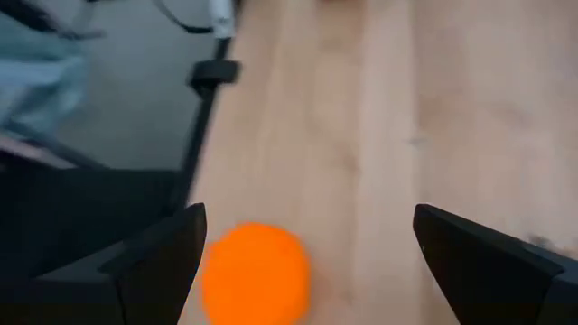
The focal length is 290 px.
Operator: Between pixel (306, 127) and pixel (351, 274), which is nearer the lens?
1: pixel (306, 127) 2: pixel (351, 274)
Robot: 2: pixel (351, 274)
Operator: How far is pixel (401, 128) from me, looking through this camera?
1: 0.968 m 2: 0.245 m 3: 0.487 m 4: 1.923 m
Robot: 2: 0.245 m
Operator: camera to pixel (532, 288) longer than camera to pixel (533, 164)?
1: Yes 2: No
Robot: 2: No
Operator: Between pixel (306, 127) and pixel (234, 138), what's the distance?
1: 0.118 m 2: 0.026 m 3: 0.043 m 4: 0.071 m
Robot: 4: 0.071 m
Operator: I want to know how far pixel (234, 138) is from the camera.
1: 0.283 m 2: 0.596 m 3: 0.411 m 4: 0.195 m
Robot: 1: 0.283 m
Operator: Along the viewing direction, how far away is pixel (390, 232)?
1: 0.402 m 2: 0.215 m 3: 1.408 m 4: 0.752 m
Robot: 2: 0.215 m
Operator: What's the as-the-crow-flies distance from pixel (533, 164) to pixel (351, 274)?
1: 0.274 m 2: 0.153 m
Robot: 2: 0.153 m
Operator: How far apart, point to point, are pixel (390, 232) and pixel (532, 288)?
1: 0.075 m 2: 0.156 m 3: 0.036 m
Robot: 2: 0.156 m
